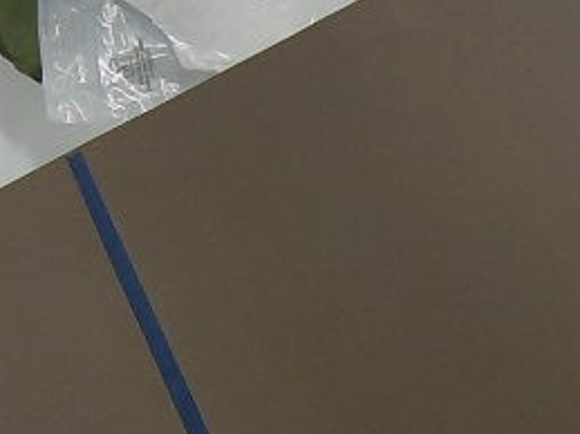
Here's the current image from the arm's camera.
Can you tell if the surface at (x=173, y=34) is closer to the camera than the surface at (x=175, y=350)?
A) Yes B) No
B)
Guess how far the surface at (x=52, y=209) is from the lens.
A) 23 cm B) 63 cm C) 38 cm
B)
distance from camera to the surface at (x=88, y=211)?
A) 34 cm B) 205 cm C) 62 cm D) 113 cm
C)
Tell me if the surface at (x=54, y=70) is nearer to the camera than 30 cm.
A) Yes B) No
B)
